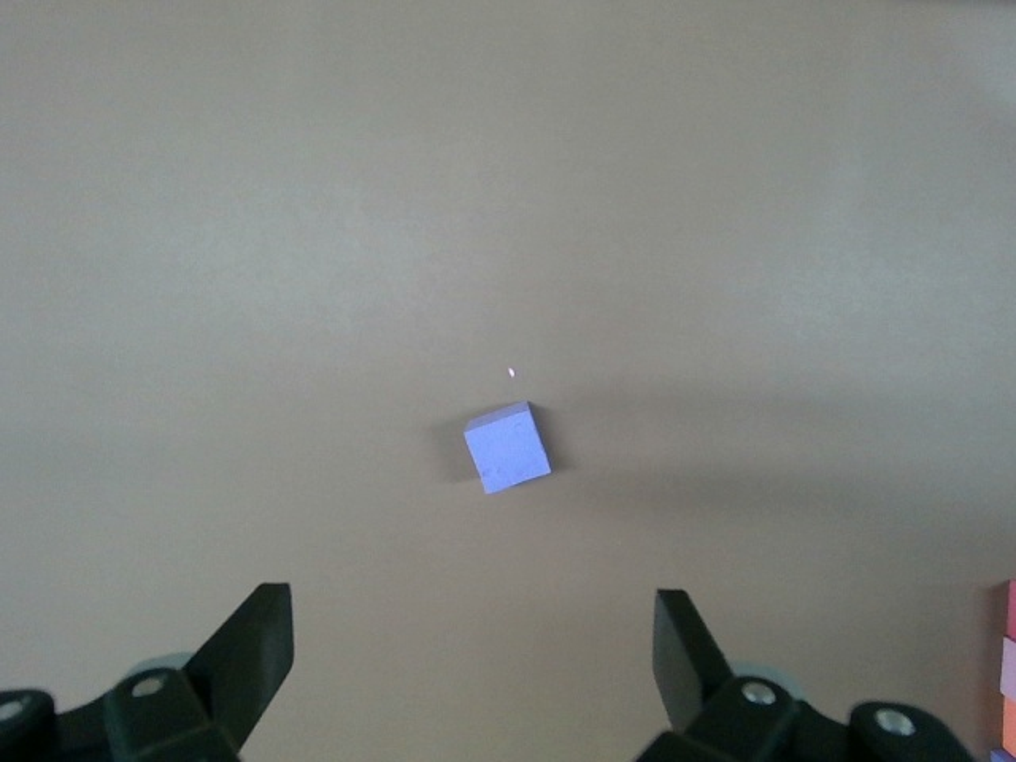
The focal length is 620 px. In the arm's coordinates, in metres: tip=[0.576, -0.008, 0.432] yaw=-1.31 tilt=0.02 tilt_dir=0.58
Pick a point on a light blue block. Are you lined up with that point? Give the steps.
Light blue block: pixel (502, 437)
Where the gripper would land: (504, 427)
Gap right in the image ≈ -0.002 m
Gap up in the image ≈ -0.009 m
Image right, in the arm's axes = (cos(yaw), sin(yaw)) = (cos(-1.31), sin(-1.31)) = (0.258, -0.966)
Image up, in the arm's axes = (-sin(yaw), cos(yaw)) = (0.966, 0.258)
Move = gap right × image right + gap up × image up = -0.002 × (0.258, -0.966) + (-0.009) × (0.966, 0.258) = (-0.009, 0.000) m
Target = tip + move = (0.576, -0.008) + (-0.009, 0.000) = (0.567, -0.008) m
Distance to move = √((-0.009)² + 0.000²) = 0.009 m
Lined up (within 0.02 m)? 0.009 < 0.02, so yes
